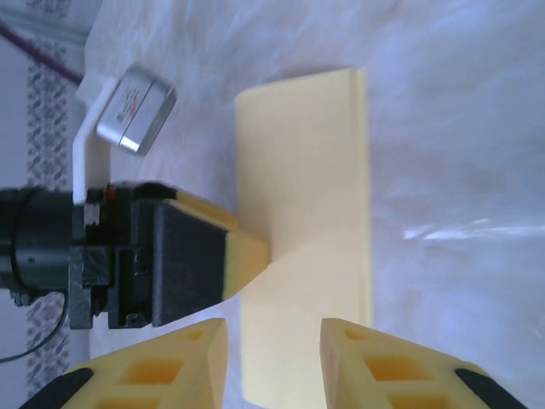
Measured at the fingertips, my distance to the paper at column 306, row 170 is 12.7 centimetres.
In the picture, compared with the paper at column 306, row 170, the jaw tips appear lower.
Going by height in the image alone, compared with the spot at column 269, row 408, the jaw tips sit higher.
